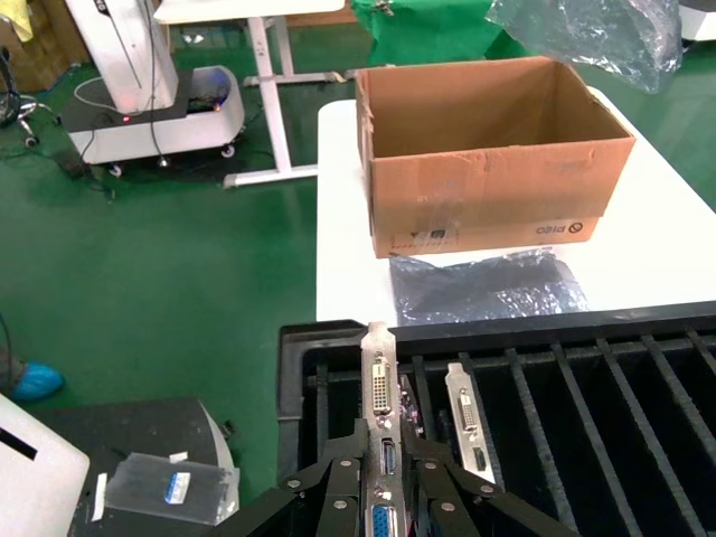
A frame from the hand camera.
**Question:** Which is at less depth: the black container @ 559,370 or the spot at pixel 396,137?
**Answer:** The black container @ 559,370

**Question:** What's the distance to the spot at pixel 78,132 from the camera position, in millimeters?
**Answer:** 1772 millimeters

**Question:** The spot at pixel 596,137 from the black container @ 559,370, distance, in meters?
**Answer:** 0.384 meters

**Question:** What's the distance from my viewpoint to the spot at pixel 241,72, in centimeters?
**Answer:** 276.3 centimeters

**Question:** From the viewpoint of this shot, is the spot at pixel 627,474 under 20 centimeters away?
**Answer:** No

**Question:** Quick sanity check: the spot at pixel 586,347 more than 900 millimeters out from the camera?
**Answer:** No

